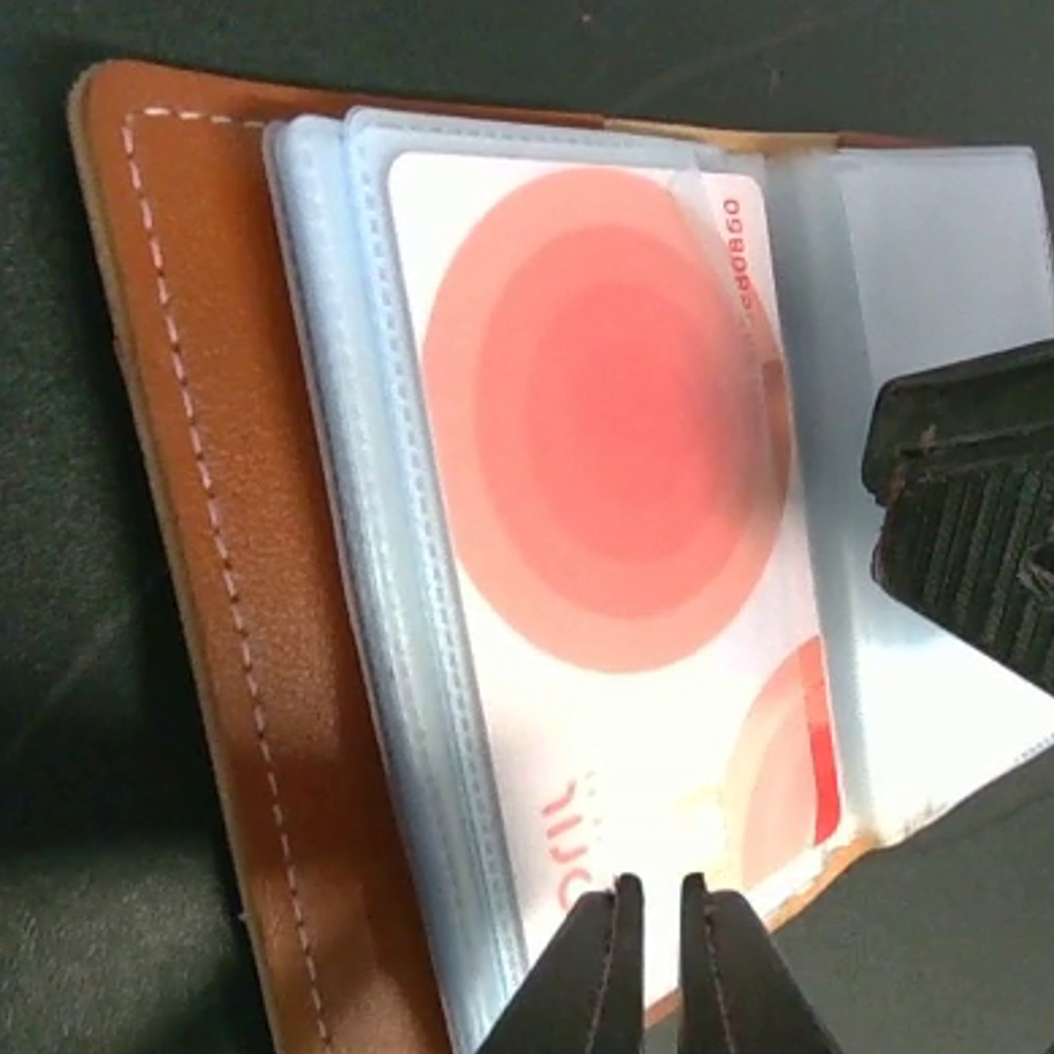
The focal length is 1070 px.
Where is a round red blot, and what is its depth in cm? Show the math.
Position in the image: (602, 367)
Edge pixels: (565, 171), (655, 664)
Size in pixels = sqrt((655 - 565)^2 + (664 - 171)^2) = 501 px
Real size: about 5.3 cm
Distance = focal length * real size / size in pixels = 1070 * 5.3 / 501 = 11.3 cm
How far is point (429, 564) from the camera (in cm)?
9.8
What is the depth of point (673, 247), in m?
0.119
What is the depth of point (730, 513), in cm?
12.7
